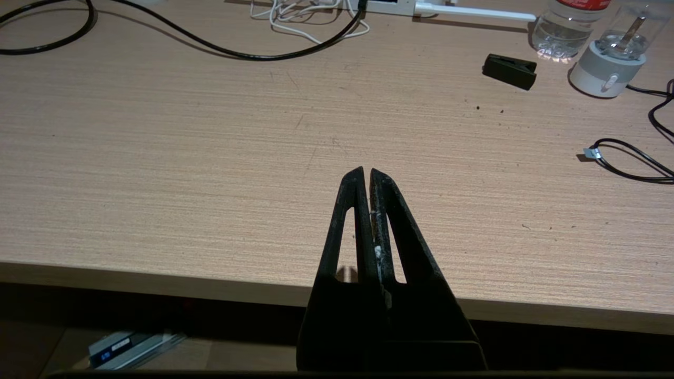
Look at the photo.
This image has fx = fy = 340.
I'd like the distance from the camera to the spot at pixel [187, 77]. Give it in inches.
16.6 inches or so.
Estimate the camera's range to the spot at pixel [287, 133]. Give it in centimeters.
Roughly 36.5 centimeters from the viewpoint.
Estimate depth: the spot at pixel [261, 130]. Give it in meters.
Its depth is about 0.367 meters.
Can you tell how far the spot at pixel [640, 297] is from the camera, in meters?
It's 0.262 meters away.
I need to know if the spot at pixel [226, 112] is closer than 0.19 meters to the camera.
no
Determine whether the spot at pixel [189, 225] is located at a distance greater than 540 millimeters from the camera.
no
